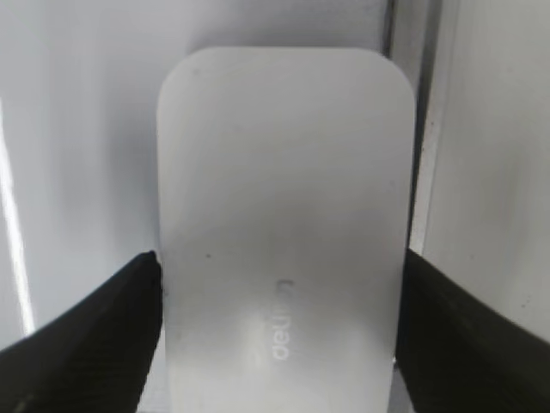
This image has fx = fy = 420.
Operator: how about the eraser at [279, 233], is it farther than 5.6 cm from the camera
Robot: yes
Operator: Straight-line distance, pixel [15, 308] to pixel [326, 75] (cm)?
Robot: 13.7 cm
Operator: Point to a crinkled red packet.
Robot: can't see any crinkled red packet
